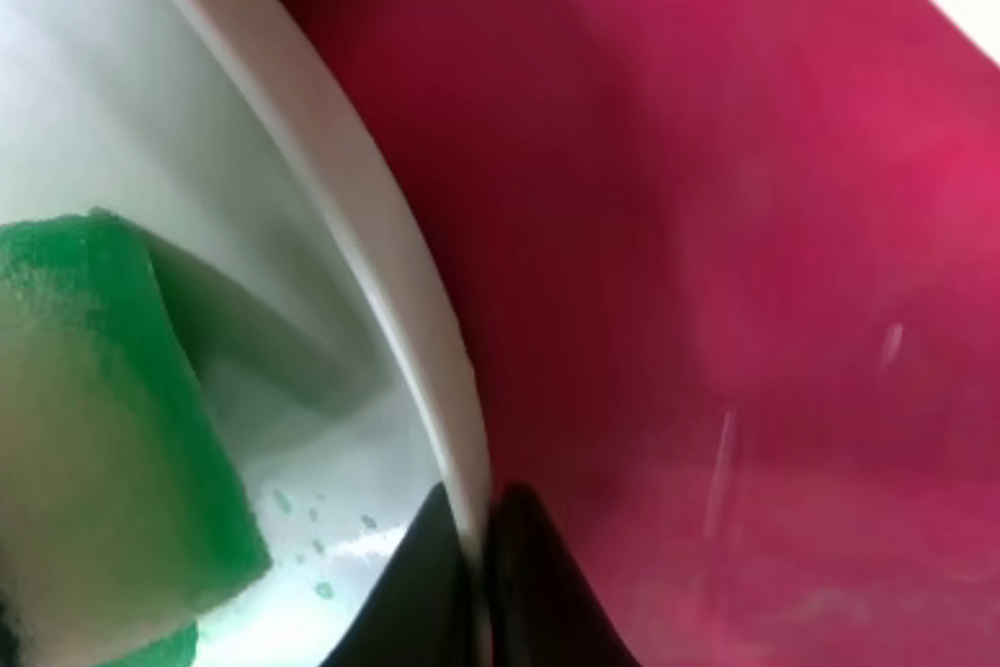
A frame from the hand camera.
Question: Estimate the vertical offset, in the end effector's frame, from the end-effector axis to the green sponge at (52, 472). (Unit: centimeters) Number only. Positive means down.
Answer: -0.9

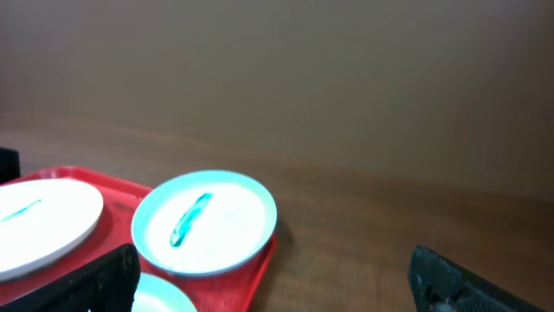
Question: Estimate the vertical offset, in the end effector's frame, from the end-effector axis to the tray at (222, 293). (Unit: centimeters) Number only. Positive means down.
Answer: +18.2

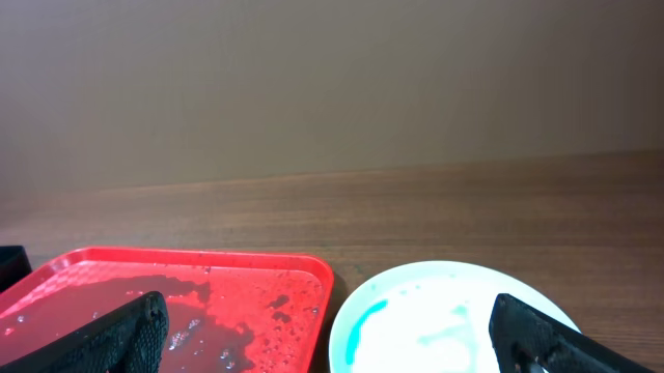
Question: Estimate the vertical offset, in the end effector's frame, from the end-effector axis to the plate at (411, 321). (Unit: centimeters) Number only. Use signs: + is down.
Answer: +16.6

